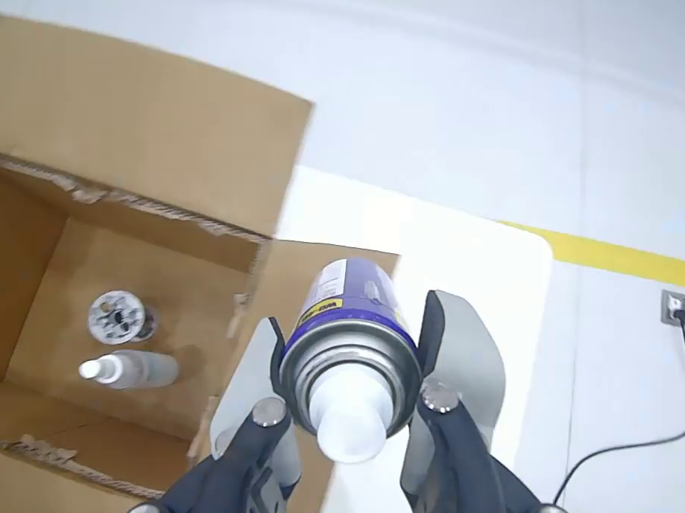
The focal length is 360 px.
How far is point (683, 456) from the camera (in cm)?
107.4
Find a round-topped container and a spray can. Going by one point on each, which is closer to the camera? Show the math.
Round-topped container: at (116, 319), depth ≈ 38.2 cm
Spray can: at (348, 307), depth ≈ 10.9 cm
Compare the depths: 10.9 < 38.2
Answer: spray can
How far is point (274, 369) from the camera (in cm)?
10.4
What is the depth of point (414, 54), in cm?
117.5
